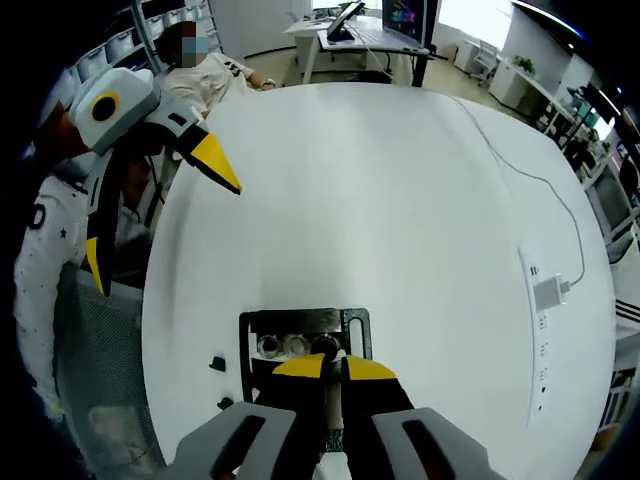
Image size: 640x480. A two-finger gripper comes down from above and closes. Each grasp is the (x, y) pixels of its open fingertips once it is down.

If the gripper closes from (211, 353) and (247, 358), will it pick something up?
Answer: No

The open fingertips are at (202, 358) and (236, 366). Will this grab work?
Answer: Yes

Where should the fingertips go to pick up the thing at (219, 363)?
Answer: [[205, 371], [233, 354]]

